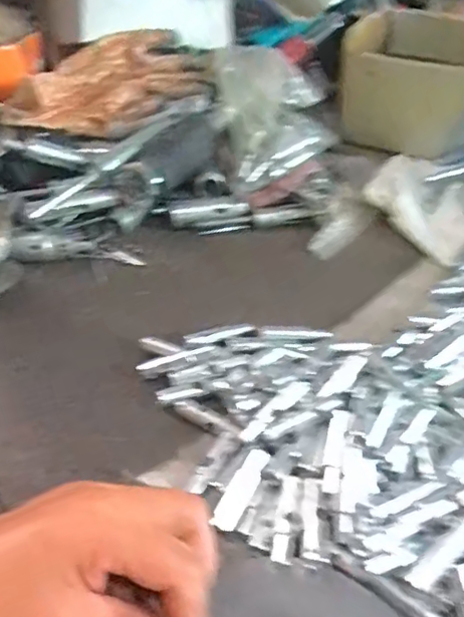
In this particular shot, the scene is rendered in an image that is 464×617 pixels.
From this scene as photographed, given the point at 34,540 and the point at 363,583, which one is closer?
the point at 34,540

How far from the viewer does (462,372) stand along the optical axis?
1.317ft

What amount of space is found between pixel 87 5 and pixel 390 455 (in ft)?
1.631

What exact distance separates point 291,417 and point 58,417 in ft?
0.496

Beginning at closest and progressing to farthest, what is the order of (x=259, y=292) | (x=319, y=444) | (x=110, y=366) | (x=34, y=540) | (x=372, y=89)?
1. (x=34, y=540)
2. (x=319, y=444)
3. (x=110, y=366)
4. (x=259, y=292)
5. (x=372, y=89)

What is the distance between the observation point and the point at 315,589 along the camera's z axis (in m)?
0.298

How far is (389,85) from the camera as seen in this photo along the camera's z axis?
62.2cm

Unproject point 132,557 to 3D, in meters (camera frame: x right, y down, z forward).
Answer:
(-0.043, 0.107, 0.245)

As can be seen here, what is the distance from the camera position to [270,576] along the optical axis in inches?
11.78

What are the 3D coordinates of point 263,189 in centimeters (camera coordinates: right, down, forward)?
(2.9, -11.2, 54.8)

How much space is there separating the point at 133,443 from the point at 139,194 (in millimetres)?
231

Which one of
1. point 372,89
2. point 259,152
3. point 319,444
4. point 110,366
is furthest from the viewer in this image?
point 372,89

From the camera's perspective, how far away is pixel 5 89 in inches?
19.70

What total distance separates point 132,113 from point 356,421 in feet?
1.175

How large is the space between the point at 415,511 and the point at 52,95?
1.414ft

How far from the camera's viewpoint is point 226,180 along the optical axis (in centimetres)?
53.8

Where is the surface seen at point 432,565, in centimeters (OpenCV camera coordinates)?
(10.4, 13.3, 30.1)

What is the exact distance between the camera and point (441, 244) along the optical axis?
1.768ft

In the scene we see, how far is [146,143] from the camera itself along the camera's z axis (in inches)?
20.60

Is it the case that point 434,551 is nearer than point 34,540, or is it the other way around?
point 34,540

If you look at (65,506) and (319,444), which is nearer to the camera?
(65,506)

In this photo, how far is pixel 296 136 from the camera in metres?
0.551

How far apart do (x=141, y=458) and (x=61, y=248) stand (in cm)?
20.8
